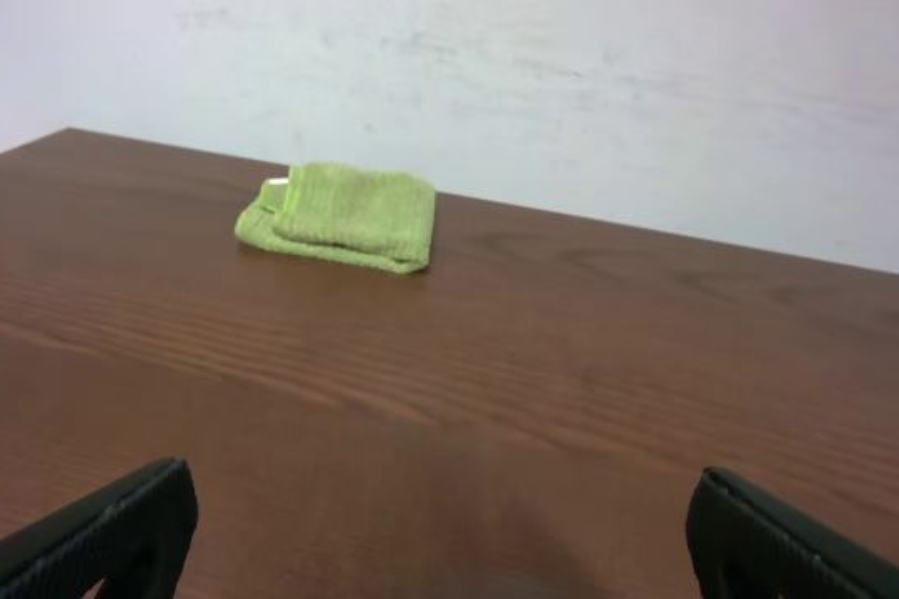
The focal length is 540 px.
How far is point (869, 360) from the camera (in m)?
0.441
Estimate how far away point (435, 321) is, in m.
0.413
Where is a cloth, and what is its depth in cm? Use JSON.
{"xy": [347, 215], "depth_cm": 48.0}
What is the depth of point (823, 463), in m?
0.338
